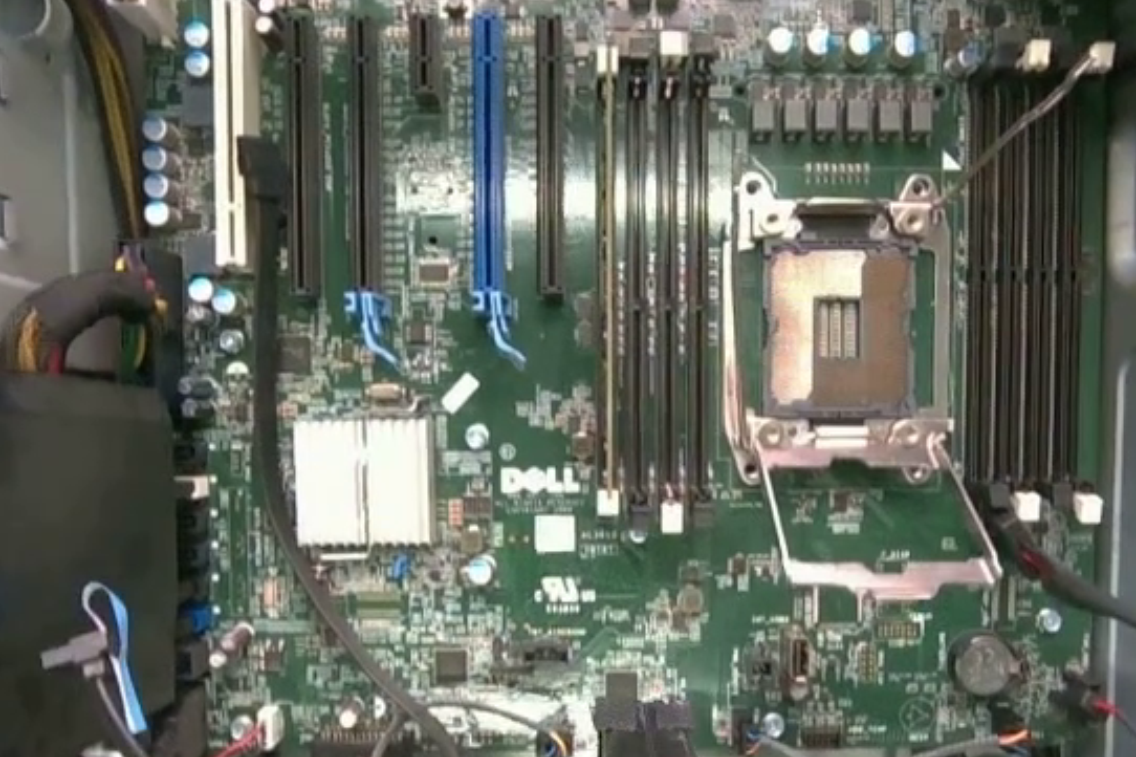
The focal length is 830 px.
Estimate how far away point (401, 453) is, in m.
0.269
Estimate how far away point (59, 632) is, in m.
0.199
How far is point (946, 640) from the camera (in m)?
0.284
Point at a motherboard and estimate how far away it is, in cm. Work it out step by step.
Pixel: (671, 349)
Endpoints: (185, 359), (1097, 359)
Apparent size = 1097 − 185 = 912 px
True size ≈ 30.9 cm
Depth = focal length × true size ÷ apparent size = 830 × 30.9 ÷ 912 = 28.1 cm
